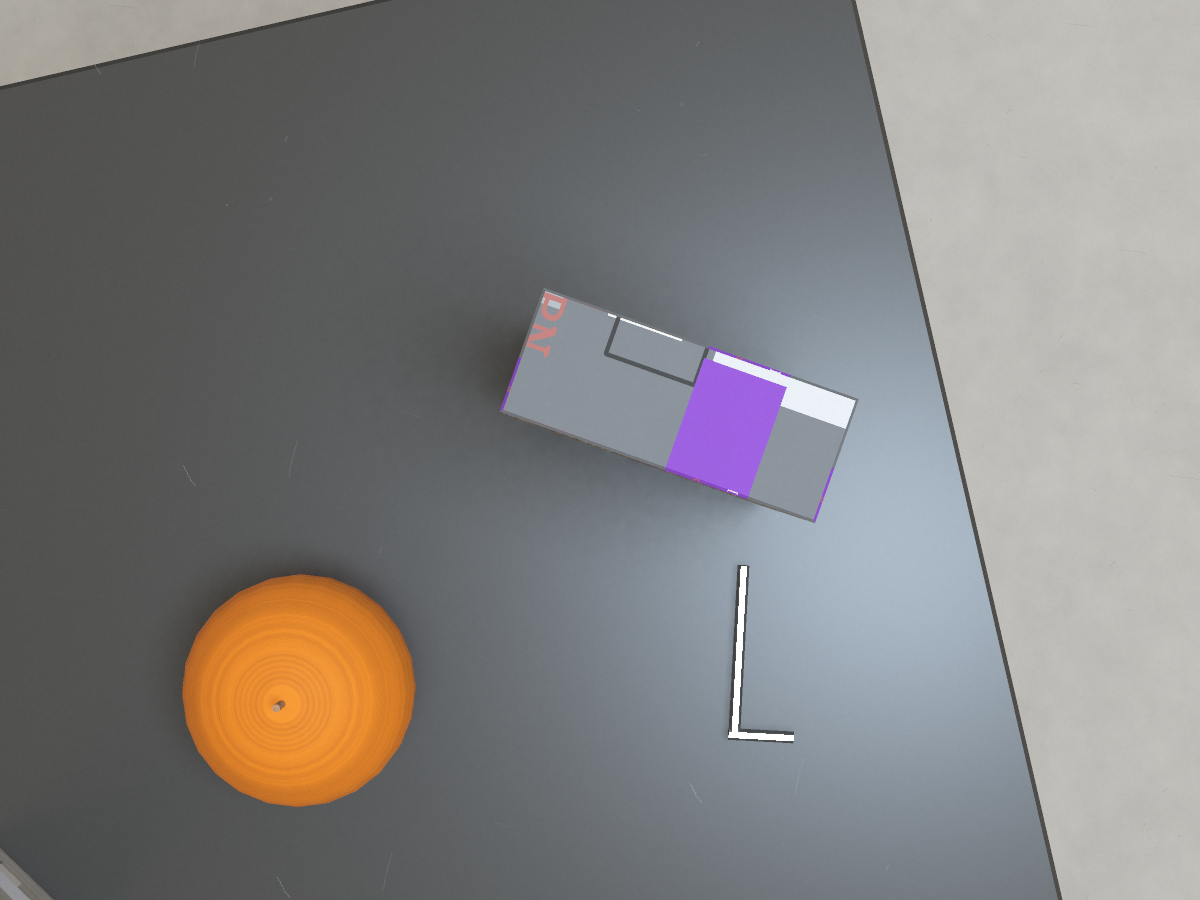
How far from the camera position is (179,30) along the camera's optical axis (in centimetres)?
138.3

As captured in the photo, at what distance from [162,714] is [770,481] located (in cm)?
27.8

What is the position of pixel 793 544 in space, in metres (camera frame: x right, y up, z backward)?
(0.070, -0.034, -0.672)

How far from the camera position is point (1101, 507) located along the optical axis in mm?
1383

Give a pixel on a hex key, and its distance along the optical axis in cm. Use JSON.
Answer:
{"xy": [739, 672], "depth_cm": 66.9}

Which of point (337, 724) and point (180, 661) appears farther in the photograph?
point (180, 661)

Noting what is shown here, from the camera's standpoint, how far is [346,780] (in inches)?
24.23

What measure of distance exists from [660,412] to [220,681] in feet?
0.63

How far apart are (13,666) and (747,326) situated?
29.4 cm

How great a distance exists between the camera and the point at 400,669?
622 mm

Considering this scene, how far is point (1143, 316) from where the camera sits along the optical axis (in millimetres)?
1383

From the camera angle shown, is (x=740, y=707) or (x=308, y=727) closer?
(x=308, y=727)

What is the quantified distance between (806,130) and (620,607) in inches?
7.33

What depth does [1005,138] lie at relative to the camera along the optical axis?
1.38m

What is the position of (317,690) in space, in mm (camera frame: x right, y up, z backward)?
(-92, -78, -601)

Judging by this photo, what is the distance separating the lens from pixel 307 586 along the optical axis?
0.62 m

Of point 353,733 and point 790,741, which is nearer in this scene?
point 353,733

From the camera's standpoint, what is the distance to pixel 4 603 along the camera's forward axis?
0.67m
